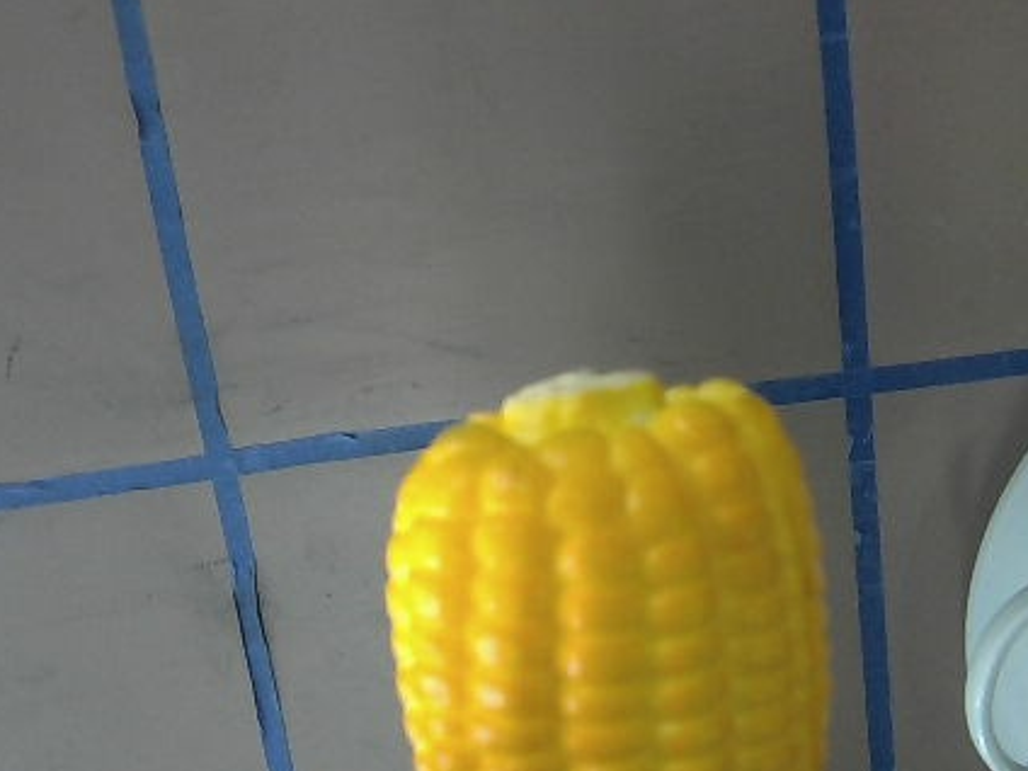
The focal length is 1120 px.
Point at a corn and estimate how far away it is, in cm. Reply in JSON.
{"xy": [612, 658], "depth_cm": 10.9}
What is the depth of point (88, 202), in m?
0.40
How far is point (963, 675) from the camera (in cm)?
43.8
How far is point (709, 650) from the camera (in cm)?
11.0
